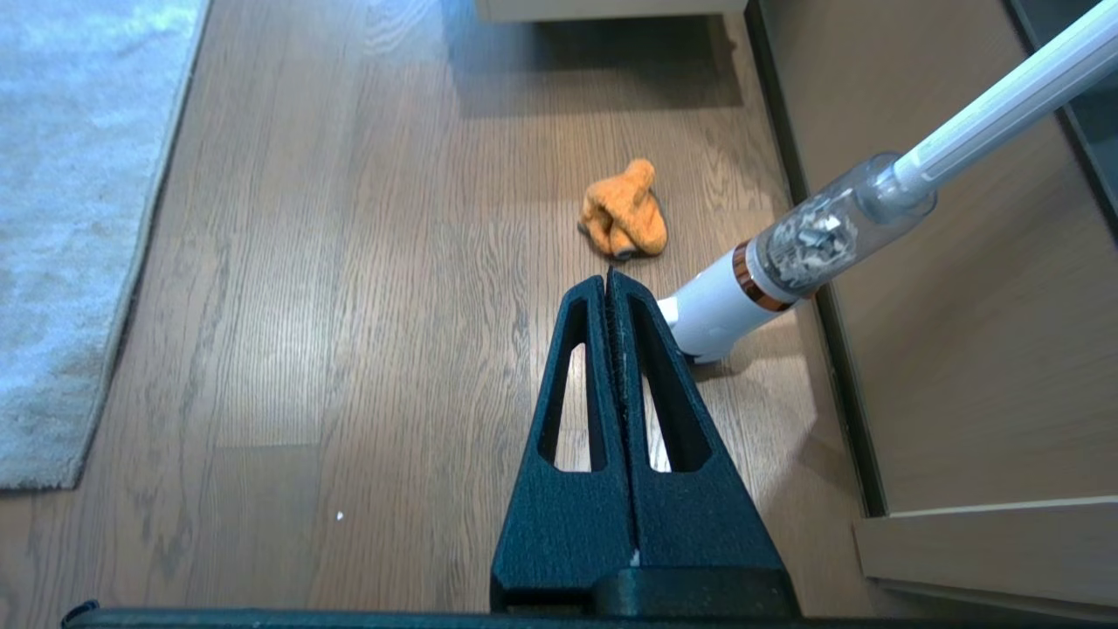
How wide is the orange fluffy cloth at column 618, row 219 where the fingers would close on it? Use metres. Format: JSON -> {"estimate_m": 0.107}
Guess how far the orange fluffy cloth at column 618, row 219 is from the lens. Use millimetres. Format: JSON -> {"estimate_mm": 720}
